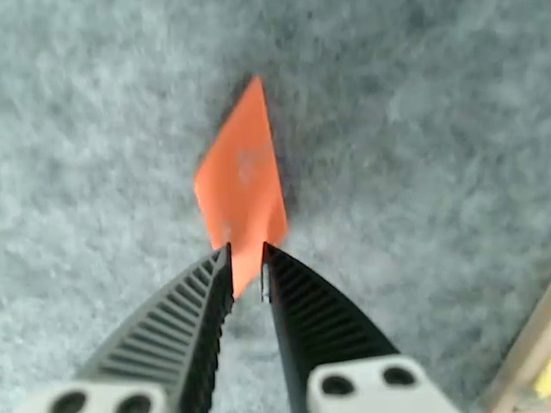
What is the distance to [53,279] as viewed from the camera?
155 millimetres

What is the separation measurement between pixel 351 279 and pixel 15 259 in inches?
5.18

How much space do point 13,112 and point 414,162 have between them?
13.1cm

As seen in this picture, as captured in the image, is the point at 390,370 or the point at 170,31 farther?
the point at 170,31

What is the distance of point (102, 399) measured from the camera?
0.069 metres

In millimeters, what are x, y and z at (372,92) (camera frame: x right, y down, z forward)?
(33, -35, 124)

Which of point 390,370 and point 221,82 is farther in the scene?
point 221,82

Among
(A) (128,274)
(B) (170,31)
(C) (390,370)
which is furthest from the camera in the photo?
(A) (128,274)

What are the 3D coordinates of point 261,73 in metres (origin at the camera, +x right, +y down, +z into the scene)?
(-0.002, -0.039, 0.119)

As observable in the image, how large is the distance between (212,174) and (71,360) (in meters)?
0.116

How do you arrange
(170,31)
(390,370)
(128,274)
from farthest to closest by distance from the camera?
(128,274)
(170,31)
(390,370)

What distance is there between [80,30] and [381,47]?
8.7cm

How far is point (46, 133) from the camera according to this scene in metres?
0.126

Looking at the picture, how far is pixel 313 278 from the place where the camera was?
0.108 m

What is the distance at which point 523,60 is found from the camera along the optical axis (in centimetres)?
12.1

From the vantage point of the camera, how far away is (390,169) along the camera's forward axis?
138 millimetres

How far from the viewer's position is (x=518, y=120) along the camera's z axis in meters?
0.131

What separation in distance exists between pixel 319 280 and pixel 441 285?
8.5 cm

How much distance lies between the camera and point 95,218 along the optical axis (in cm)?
14.2

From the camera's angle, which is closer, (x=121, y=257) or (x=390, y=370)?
(x=390, y=370)

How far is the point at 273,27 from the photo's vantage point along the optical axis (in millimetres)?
113

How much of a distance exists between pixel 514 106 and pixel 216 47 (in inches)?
3.84

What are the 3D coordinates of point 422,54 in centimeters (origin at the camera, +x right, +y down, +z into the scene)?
(4.7, -4.5, 11.9)
